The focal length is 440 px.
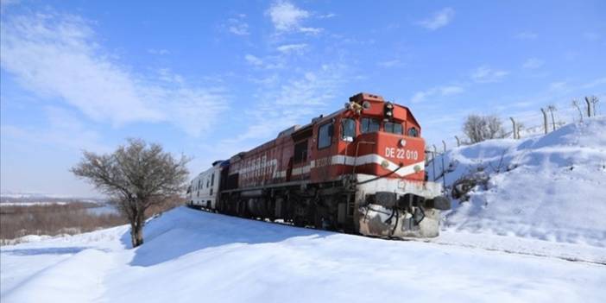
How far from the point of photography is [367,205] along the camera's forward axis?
33.7ft

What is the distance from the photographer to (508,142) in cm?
2484

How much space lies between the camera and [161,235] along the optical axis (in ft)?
64.3

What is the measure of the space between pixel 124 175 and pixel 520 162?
1988 centimetres

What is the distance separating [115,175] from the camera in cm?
2297

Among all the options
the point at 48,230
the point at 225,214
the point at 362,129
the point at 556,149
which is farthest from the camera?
the point at 48,230

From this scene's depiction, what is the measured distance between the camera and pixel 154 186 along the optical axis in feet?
76.5

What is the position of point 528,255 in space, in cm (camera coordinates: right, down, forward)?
(389, 180, 750)

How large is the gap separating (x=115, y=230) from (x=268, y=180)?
102ft

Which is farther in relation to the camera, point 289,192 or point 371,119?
point 289,192

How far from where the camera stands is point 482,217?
1658 centimetres

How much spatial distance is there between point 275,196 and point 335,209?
14.4 feet

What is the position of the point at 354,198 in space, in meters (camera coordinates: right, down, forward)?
(1.22, 1.11, 10.38)

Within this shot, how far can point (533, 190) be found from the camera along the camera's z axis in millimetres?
17297

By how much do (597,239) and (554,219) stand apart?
2.25 m

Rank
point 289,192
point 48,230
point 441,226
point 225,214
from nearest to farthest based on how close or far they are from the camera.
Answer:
point 289,192
point 441,226
point 225,214
point 48,230

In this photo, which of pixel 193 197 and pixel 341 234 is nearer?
pixel 341 234

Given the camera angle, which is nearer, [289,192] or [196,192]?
[289,192]

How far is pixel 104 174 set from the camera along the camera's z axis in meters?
22.9

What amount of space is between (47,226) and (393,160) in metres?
67.2

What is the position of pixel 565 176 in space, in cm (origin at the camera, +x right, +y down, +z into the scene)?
(1042, 99, 1727)

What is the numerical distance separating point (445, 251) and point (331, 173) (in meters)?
4.58

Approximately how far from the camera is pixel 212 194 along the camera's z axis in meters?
27.1
